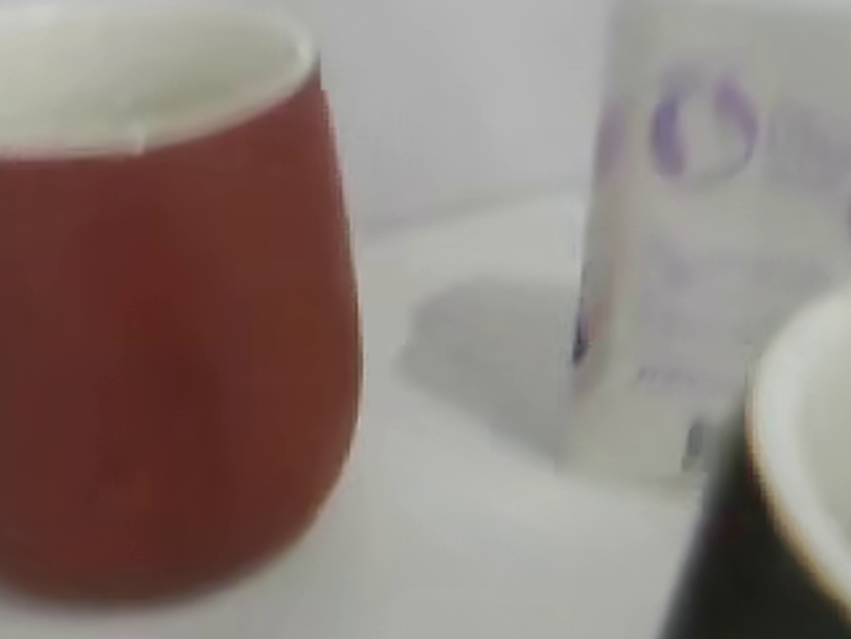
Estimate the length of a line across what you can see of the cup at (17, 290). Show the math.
Physical size: about 10.8 cm
Edge pixels: (17, 3), (17, 584)
Size in the image = 584 - 3 = 581 px
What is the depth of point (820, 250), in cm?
21.3
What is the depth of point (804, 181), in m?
0.208
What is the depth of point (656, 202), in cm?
21.9
